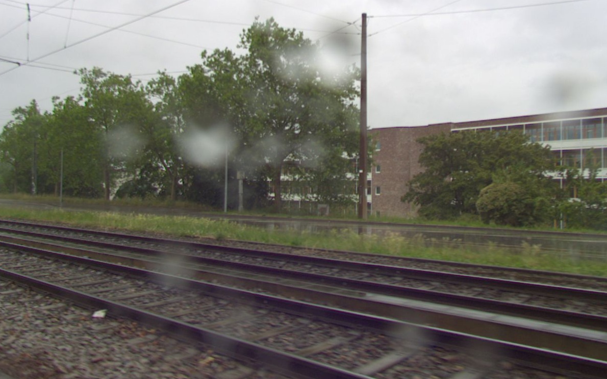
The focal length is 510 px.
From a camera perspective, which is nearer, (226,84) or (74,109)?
(226,84)

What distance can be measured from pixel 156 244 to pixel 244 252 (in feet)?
10.5

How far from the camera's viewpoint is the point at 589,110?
7322cm

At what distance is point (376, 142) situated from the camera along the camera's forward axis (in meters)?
39.5

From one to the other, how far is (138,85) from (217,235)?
34963 mm

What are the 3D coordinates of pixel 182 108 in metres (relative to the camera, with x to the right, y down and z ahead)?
(-9.30, -6.00, 38.66)

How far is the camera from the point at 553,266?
28.1 feet

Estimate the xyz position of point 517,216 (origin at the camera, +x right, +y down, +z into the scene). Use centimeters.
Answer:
(1038, 124, 2486)

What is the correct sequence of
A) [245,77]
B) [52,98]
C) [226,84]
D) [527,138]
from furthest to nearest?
[52,98]
[245,77]
[527,138]
[226,84]

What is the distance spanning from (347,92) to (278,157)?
7228mm

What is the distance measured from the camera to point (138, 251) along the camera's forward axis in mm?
11120

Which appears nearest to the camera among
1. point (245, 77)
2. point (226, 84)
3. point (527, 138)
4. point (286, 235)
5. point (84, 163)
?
point (286, 235)

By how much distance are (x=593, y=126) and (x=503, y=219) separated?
188 ft

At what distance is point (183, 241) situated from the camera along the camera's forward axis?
41.1ft

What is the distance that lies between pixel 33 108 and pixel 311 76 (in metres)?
41.3

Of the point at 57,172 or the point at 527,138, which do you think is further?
the point at 57,172

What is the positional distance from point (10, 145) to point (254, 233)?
2324 inches

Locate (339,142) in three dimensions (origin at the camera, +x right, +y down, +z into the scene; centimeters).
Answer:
(254, -320, 3573)

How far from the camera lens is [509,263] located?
9.01 m

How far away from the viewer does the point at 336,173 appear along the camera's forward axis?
3489cm

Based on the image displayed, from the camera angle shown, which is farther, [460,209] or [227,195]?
[227,195]

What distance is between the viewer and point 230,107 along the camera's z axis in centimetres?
3671

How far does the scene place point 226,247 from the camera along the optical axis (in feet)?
37.6
